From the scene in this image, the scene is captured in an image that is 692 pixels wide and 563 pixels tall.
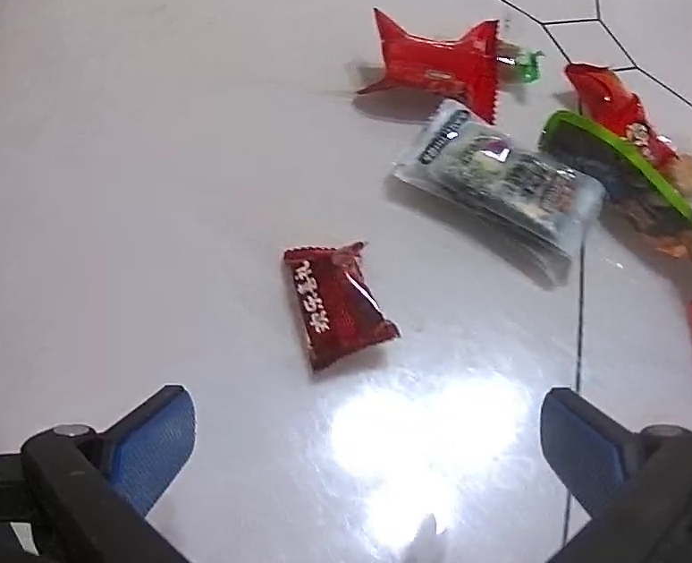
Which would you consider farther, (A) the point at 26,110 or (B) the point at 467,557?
(A) the point at 26,110

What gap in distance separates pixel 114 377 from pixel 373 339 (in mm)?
98

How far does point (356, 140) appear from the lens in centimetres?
30.6

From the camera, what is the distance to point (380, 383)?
249 millimetres

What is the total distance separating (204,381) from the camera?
0.244 m

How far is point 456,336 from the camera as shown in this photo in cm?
26.1

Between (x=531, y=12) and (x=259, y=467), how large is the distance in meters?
0.303

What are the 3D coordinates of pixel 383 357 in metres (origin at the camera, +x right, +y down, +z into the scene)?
(0.014, 0.029, 0.255)

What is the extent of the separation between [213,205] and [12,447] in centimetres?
13.1

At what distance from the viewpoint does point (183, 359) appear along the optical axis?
0.247 m

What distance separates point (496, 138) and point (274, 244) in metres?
0.107

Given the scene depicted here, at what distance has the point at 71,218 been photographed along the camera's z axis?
0.892 feet

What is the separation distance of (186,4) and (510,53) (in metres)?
0.181

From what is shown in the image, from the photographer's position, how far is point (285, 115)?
31.0 cm

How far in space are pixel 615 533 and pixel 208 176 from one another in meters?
0.249

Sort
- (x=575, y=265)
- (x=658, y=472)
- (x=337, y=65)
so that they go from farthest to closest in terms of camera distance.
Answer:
(x=337, y=65), (x=575, y=265), (x=658, y=472)

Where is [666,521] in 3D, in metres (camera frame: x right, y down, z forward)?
(0.039, 0.030, 0.071)

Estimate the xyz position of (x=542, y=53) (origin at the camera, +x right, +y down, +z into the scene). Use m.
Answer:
(0.111, -0.128, 0.350)

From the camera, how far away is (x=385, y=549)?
0.720 ft

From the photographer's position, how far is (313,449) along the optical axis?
9.25 inches

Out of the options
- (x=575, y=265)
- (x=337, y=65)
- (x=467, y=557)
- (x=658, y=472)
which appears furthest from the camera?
(x=337, y=65)
